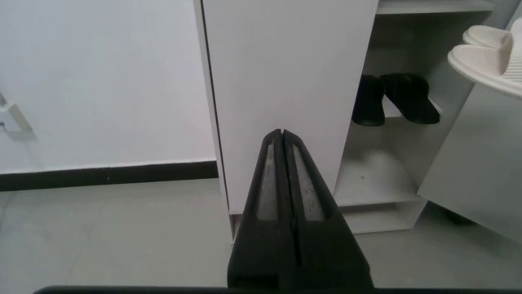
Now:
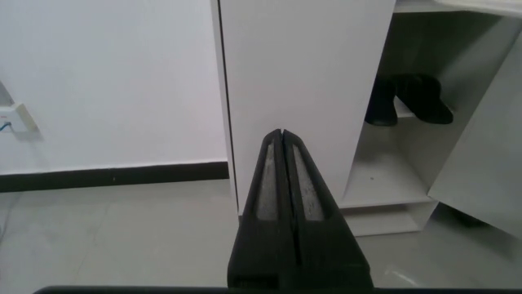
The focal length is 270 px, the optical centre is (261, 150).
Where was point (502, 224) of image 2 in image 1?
[488, 223]
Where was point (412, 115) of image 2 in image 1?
[400, 115]
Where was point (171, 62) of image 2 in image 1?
[163, 62]
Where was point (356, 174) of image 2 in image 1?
[346, 173]
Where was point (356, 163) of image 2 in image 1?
[345, 162]
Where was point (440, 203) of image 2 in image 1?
[429, 202]
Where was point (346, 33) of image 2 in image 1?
[329, 35]
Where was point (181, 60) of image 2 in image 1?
[173, 61]
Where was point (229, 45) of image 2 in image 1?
[214, 46]
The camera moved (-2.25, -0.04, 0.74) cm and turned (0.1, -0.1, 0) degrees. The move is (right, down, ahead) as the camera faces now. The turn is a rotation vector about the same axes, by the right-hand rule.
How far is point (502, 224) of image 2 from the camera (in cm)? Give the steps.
Match in image 1: (488, 223)
Lens distortion: small
Corrected for the turn = (488, 223) rotated by (-0.1, 0.1, 0) degrees = (489, 224)
Shift in x = 489 - 502 = -13 px
Pixels from centre = 489 - 261 = 228 px
Depth = (focal length * move right - pixels from centre * move ahead) / shift = (270 * (-2.25) - 228 * 0.74) / (-13) = (-607.5 - 168.72) / (-13) = -776.22 / (-13) = 59.7 cm
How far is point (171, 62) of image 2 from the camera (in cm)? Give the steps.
Match in image 1: (163, 62)
Lens distortion: small
Corrected for the turn = (163, 62) rotated by (-0.1, 0.1, 0) degrees = (164, 63)
Shift in x = 164 - 171 = -7 px, too small to triangulate
Depth: about 68.0 cm
